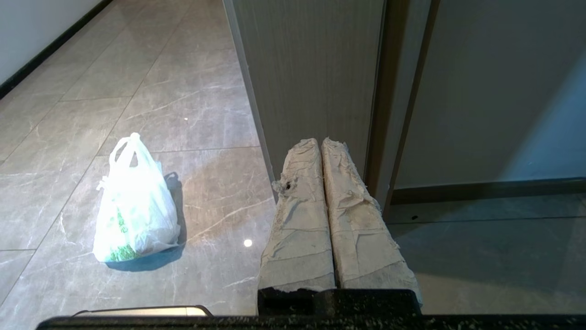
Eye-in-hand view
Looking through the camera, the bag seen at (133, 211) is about 77 centimeters away.
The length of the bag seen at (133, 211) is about 35 centimeters.
